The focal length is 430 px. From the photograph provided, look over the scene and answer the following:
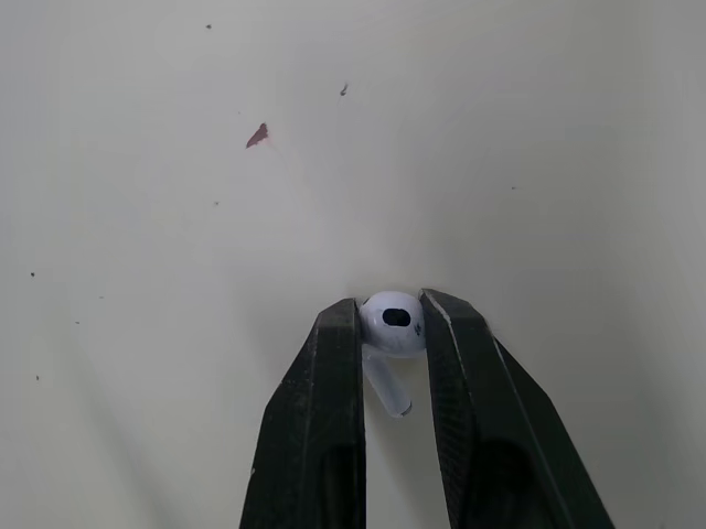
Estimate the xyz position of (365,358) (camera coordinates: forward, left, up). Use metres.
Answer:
(0.102, -0.003, -0.022)

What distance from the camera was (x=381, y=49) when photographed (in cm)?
9.5

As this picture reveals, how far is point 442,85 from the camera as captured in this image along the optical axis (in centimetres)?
9.4

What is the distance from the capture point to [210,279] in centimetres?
10.6

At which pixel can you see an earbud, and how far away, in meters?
(392,327), 0.095 meters

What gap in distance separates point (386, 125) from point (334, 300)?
42 mm

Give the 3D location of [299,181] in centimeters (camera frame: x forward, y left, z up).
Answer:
(10.1, 1.3, 2.0)

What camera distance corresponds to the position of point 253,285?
0.10m

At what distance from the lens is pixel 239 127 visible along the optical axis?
0.10 metres

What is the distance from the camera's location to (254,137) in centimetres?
10.1

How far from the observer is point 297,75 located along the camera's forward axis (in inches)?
3.85

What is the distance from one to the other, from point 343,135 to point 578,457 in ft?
0.25

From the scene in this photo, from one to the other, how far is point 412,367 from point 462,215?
37 millimetres

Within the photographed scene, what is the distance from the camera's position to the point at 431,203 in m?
0.10
